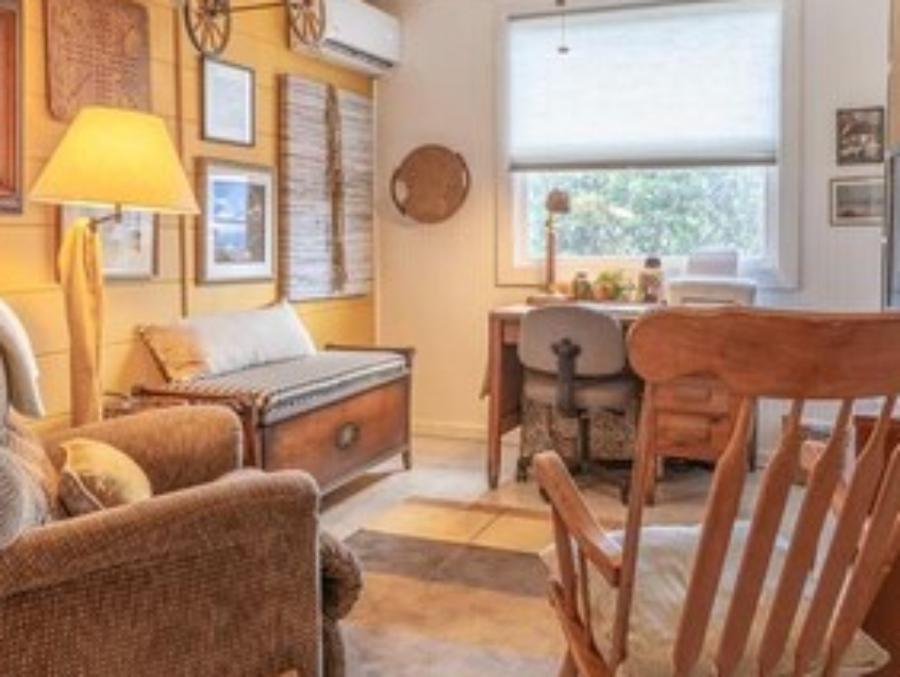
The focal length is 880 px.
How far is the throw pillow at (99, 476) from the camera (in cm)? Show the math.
Edges: (58, 485), (151, 485)
Actual size ≈ 20.4 cm
Apparent size = 151 - 58 = 93 px
Depth = focal length * actual size / apparent size = 880 * 20.4 / 93 = 193.0 cm
